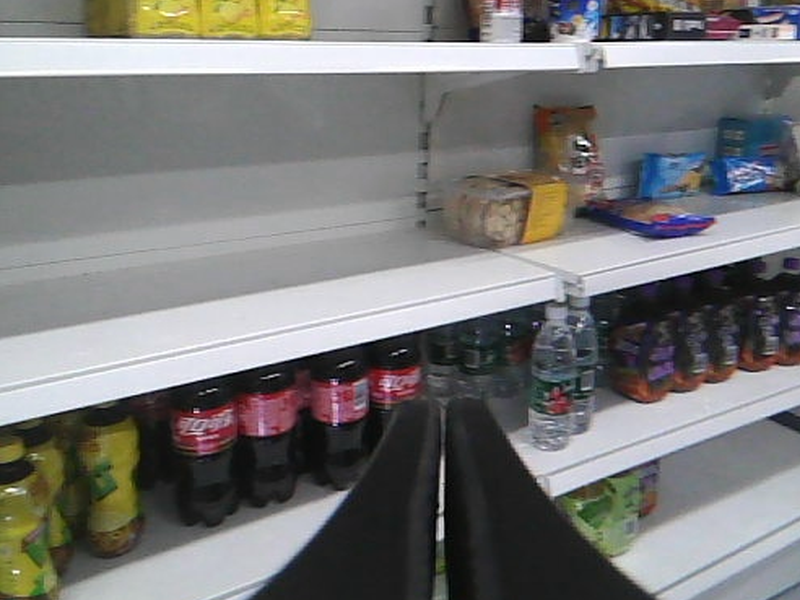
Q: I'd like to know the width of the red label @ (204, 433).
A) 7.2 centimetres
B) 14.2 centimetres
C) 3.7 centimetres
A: A)
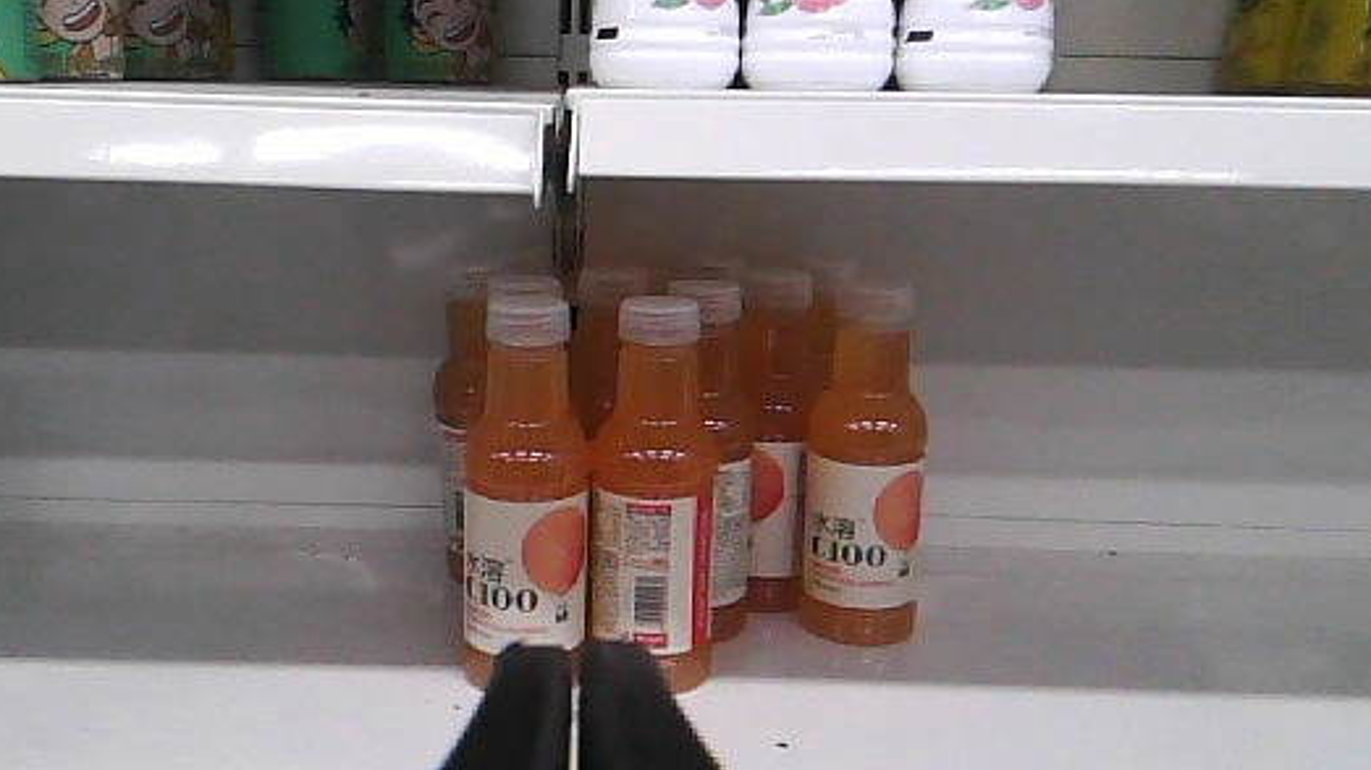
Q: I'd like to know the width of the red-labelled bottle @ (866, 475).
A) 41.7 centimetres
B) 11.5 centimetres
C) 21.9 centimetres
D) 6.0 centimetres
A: D)
